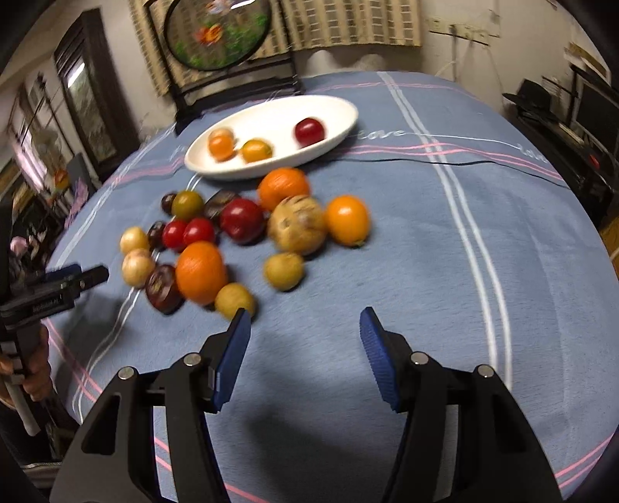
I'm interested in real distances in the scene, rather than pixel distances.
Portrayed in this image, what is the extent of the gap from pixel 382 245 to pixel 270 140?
0.807 feet

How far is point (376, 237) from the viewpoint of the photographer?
181mm

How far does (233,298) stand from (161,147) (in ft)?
1.75

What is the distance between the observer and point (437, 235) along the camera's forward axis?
0.560 ft

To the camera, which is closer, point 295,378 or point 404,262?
point 295,378

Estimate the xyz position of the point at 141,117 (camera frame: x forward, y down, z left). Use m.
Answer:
(1.173, -0.957, 1.161)

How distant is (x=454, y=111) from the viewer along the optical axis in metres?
0.30

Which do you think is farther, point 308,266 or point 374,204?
point 374,204

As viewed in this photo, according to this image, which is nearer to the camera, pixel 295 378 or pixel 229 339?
pixel 229 339

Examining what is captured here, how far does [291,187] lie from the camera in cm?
18.9

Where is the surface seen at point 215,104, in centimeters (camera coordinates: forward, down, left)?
(52.6, -40.5, 24.8)

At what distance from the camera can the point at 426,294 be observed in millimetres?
144

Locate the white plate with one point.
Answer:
(337,128)

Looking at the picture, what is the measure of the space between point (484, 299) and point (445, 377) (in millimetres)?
101

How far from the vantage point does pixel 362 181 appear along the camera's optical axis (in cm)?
22.7

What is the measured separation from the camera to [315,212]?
0.17 meters

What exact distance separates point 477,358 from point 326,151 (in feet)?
0.80

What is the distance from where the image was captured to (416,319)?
135 mm
